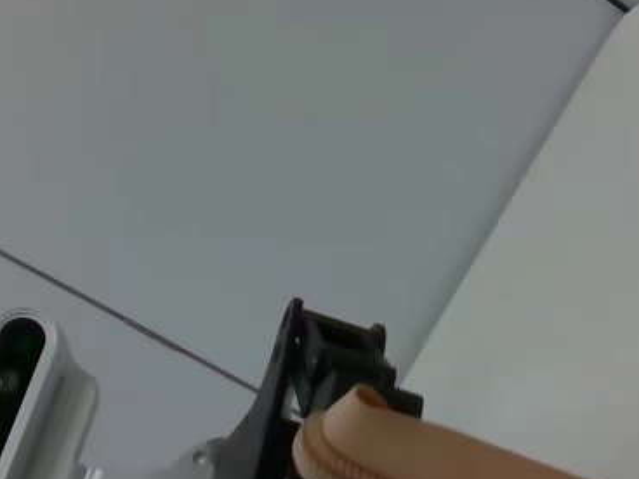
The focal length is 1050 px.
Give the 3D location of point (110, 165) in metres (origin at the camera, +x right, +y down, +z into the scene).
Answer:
(-0.147, -0.052, 0.734)

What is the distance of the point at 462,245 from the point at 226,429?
230 mm

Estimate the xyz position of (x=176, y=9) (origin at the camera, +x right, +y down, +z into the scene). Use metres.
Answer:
(-0.100, -0.161, 0.729)

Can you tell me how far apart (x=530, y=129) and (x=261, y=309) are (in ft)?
0.826

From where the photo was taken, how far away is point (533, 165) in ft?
2.676

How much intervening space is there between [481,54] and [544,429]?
0.988 feet

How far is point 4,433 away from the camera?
1.144ft

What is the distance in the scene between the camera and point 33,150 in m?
0.717

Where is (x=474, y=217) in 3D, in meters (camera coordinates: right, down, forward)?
(0.121, -0.017, 0.820)

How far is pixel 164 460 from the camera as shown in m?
0.782

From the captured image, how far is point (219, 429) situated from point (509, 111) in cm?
32.8

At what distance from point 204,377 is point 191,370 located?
0.43 inches

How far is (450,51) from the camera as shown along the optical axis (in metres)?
0.792

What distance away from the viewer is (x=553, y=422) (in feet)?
2.083

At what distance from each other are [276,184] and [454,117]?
147 millimetres

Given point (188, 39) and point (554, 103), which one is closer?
point (188, 39)

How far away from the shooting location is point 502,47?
803 mm

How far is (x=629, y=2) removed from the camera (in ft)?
2.644

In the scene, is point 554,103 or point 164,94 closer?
point 164,94

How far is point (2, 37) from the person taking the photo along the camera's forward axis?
699 millimetres
